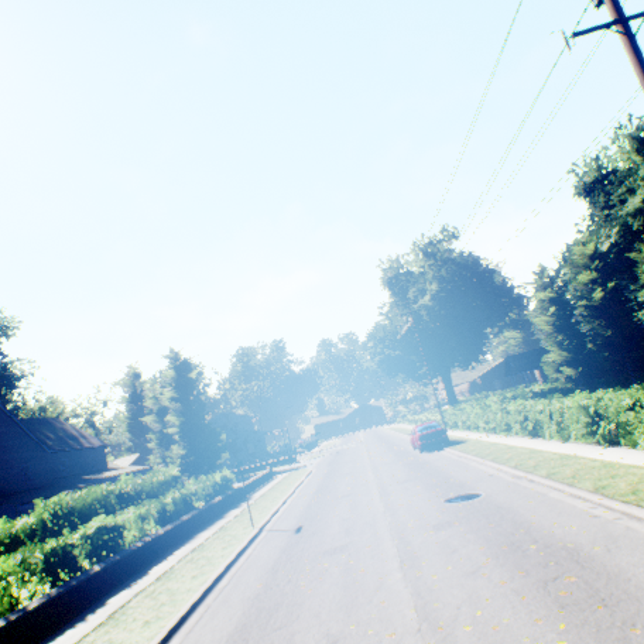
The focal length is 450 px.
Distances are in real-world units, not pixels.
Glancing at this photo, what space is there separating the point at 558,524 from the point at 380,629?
15.4ft

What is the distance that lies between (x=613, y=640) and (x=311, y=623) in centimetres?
417

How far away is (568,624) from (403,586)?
9.53 feet

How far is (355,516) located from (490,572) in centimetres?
734

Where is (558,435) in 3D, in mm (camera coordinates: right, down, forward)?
(10177, 4990, 19667)

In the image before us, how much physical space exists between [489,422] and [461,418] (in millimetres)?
6608

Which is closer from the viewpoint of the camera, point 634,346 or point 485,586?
point 485,586

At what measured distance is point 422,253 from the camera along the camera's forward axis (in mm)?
55387

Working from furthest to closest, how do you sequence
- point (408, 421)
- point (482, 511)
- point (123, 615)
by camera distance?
point (408, 421) → point (482, 511) → point (123, 615)

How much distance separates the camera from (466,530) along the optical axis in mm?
9891

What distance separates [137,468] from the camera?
150 feet

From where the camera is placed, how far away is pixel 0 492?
33004mm

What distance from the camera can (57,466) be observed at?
40.1 meters

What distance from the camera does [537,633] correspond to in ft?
17.2

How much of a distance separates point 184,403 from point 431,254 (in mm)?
33816

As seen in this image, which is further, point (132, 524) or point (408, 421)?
point (408, 421)

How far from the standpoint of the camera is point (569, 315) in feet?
134

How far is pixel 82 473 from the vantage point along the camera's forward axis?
4208 cm

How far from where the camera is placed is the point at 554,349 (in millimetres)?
41480

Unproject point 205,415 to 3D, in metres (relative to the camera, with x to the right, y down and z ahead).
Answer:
(-13.52, 11.03, 51.13)

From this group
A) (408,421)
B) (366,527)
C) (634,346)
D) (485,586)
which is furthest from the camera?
(408,421)

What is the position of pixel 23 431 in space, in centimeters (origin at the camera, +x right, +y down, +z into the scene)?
(-2565, 950, 3721)

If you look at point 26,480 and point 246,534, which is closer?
point 246,534
